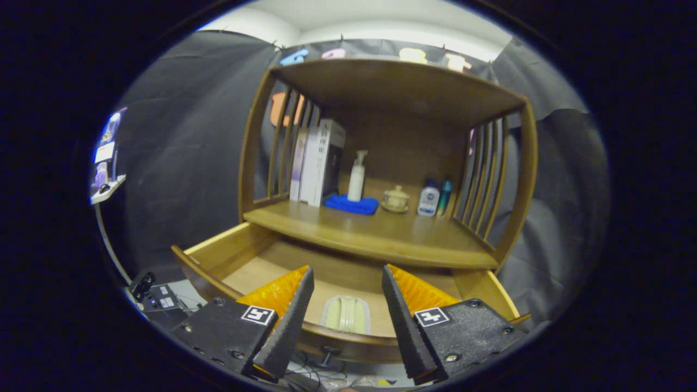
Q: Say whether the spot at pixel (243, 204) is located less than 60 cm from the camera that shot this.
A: yep
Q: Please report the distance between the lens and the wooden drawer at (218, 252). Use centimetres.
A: 22.7 cm
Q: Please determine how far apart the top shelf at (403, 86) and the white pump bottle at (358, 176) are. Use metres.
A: 0.342 m
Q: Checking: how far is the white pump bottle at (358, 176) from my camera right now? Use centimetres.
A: 55.6 cm
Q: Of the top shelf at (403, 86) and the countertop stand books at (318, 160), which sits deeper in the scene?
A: the countertop stand books
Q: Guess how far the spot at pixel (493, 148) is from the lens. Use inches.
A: 12.4 in
